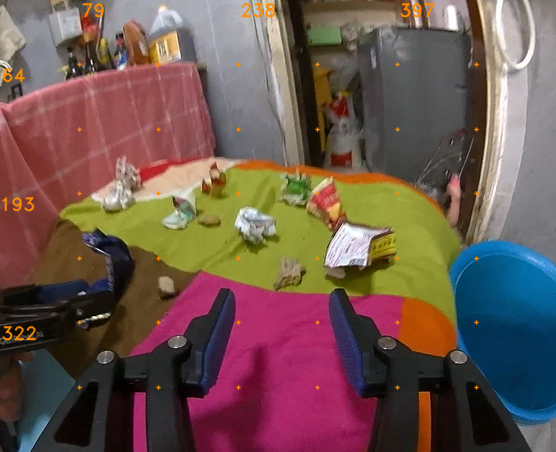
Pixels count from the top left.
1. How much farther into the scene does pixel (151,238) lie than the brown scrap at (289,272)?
Approximately 53 mm.
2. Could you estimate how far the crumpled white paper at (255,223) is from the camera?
I'd estimate 253 mm.
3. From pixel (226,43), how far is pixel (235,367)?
About 797 mm.
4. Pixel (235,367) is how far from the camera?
Pixel (235,367) sits about 139 mm away.
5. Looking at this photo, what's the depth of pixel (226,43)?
The camera is 596 mm from pixel (226,43).
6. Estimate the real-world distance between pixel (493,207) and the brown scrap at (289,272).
Estimated: 929 mm.
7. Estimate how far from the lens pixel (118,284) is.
Close to 181 mm.
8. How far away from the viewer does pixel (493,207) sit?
Pixel (493,207) sits about 673 mm away.
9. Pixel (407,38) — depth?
It's about 718 mm away.
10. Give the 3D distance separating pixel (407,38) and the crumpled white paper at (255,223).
That's roughly 1073 mm.
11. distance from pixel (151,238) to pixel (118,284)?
About 84 mm, straight-line.
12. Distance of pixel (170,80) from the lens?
That's 495 mm.
